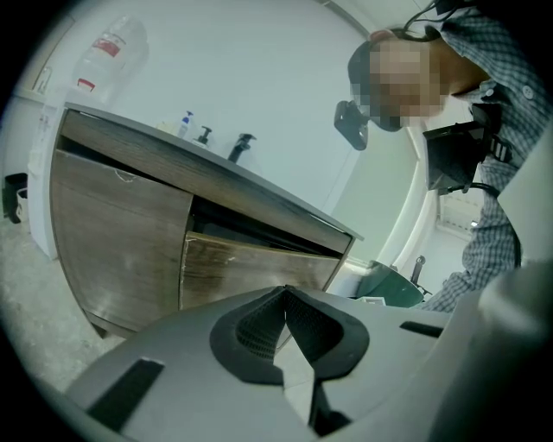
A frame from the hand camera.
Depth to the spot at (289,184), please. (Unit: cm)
73.5 centimetres.
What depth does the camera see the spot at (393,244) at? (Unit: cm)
191.1 centimetres.
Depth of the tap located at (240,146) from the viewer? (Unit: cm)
47.6 centimetres.
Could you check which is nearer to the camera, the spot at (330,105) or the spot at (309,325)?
The spot at (309,325).
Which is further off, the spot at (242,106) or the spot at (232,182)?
The spot at (242,106).
